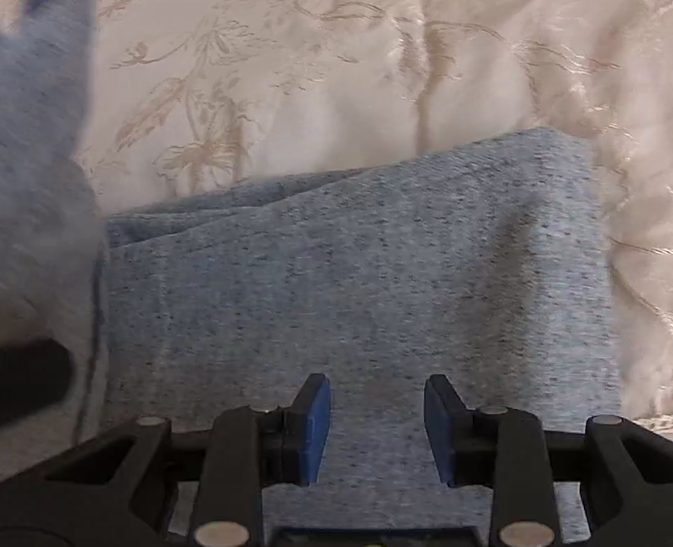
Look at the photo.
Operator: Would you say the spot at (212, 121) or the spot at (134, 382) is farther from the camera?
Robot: spot at (212, 121)
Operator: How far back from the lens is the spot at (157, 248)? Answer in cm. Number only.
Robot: 25.3
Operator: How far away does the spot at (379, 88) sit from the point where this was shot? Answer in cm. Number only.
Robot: 25.4
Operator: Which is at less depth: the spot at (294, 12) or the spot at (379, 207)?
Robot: spot at (379, 207)
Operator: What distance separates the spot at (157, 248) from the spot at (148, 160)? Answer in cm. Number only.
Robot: 8.6
